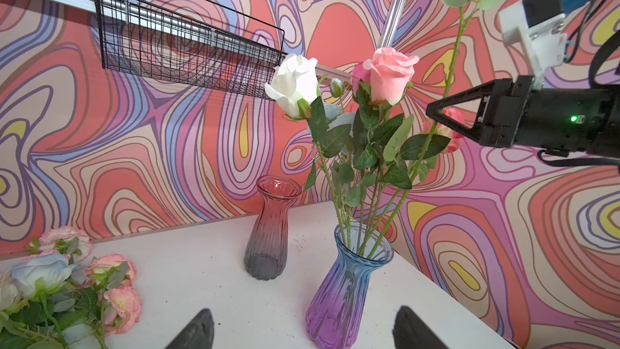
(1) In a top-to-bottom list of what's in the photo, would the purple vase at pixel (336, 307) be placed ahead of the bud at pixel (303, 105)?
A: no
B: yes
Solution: A
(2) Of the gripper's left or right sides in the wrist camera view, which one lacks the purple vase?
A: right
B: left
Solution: B
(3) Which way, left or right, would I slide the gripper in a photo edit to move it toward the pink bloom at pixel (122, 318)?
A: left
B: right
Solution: A
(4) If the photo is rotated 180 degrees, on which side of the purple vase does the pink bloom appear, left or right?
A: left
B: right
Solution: B
